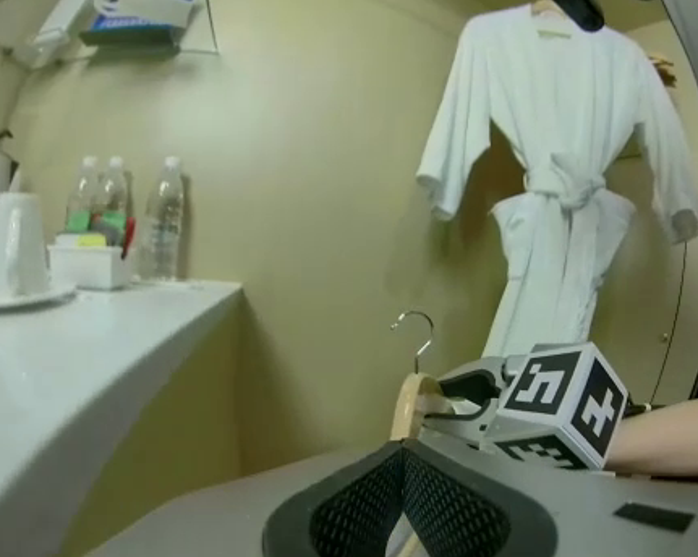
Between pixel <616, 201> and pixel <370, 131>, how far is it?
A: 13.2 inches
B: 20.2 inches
B: 20.2 inches
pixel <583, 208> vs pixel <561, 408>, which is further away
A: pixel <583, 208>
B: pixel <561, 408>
A: pixel <583, 208>
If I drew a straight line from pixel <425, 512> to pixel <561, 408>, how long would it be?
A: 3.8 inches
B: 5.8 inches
A: 3.8 inches
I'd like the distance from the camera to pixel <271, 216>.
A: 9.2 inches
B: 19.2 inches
B: 19.2 inches
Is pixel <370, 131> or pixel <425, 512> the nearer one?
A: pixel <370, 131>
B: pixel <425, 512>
B: pixel <425, 512>
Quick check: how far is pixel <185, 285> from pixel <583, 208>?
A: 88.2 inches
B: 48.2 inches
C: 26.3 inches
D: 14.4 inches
C: 26.3 inches
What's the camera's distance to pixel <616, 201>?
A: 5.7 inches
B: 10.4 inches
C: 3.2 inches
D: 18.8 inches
B: 10.4 inches
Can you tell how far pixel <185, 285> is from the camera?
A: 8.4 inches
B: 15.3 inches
B: 15.3 inches
